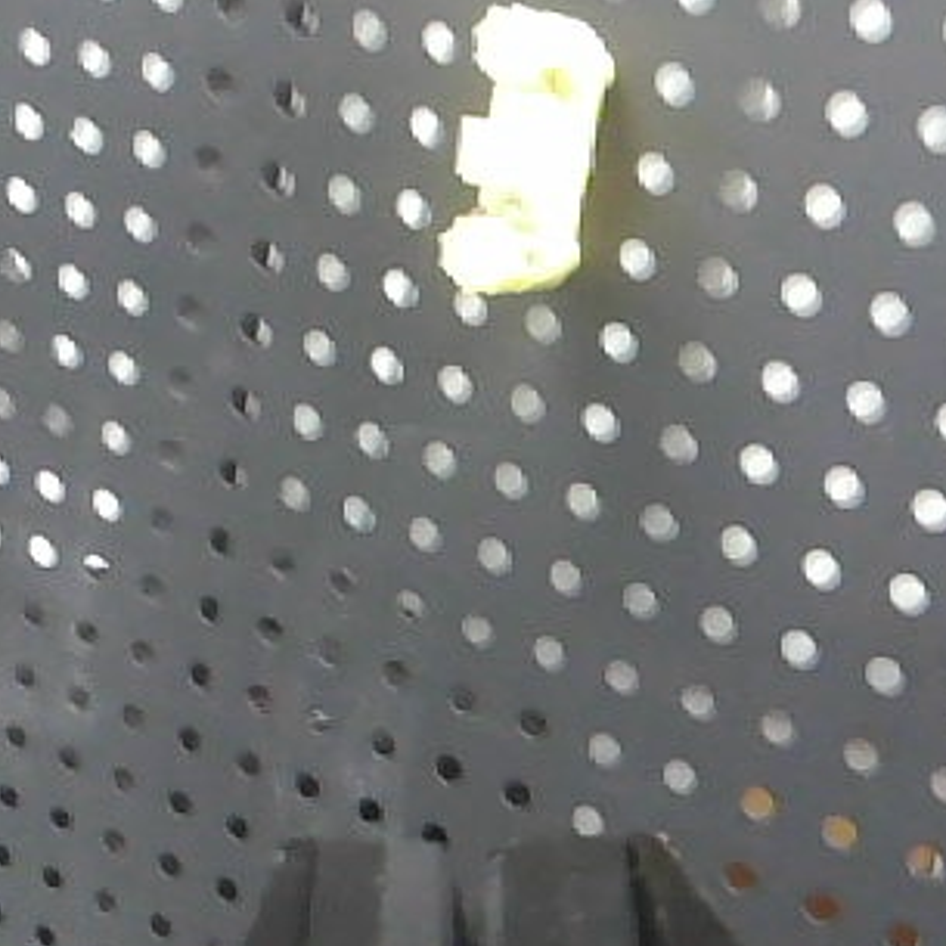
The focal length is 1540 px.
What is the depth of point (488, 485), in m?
0.314
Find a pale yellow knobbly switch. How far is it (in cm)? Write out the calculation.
Pixel: (528, 153)
Opposite edges: (505, 294), (551, 12)
Apparent size = sqrt((551 - 505)**2 + (294 - 12)**2) = 286 px
Real size ~ 5.3 cm
Distance from the camera = focal length * real size / apparent size = 1540 * 5.3 / 286 = 28.5 cm
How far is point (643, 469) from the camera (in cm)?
29.8
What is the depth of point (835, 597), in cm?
28.7
